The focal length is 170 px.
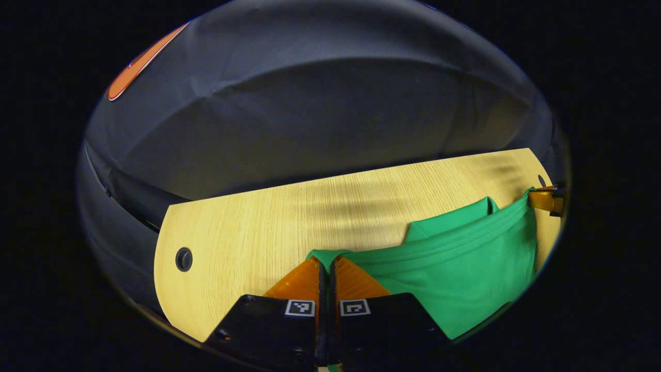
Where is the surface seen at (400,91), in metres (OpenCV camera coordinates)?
(0.086, -0.134, 0.152)

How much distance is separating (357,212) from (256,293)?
0.186 meters

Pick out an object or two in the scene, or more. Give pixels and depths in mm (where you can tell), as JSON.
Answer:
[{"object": "pale wooden table", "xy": [247, 233], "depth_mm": 218}, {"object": "green shirt", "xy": [465, 263]}]

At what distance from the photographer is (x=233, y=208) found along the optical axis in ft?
0.826

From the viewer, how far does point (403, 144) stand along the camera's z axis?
226 mm

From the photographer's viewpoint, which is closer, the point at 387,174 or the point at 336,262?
the point at 336,262

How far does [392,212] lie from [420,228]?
47 millimetres

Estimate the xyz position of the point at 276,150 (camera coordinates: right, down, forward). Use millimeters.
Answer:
(-73, -62, 214)

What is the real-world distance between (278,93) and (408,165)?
9.37 inches

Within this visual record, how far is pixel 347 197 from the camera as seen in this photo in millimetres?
240

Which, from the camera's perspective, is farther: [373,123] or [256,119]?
[373,123]

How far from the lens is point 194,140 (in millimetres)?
169

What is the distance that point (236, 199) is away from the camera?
0.265m

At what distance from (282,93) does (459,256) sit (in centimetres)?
30.0

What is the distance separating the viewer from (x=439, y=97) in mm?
152

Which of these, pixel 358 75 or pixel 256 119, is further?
pixel 256 119

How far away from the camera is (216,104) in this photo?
138 mm

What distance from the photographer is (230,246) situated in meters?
0.205
